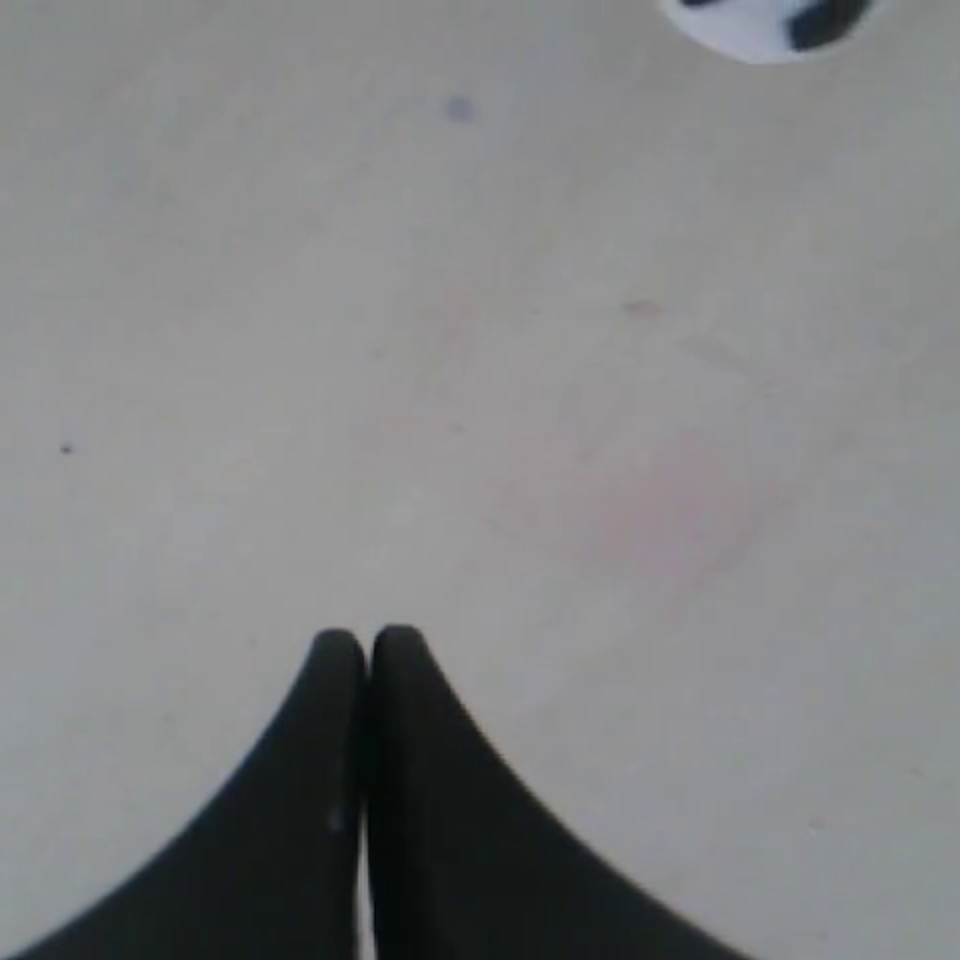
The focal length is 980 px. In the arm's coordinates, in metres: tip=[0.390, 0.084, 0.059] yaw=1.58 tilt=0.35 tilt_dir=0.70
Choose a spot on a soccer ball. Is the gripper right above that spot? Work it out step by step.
Soccer ball: pixel (755, 31)
Spot straight below the gripper: (286, 397)
Gap right in the image ~ 0.057 m
Gap up in the image ~ 0.066 m
Image right, in the arm's axes = (cos(yaw), sin(yaw)) = (cos(1.58), sin(1.58)) = (-0.009, 1.000)
Image up, in the arm's axes = (-sin(yaw), cos(yaw)) = (-1.000, -0.009)
Move = gap right * image right + gap up * image up = 0.057 * (-0.009, 1.000) + 0.066 * (-1.000, -0.009) = (-0.067, 0.056) m
Target = tip + move = (0.390, 0.084) + (-0.067, 0.056) = (0.323, 0.140) m
Length of the move = sqrt((-0.067)**2 + 0.056**2) = 0.087 m
Lined up (within 0.02 m)? 0.087 >= 0.02, so no
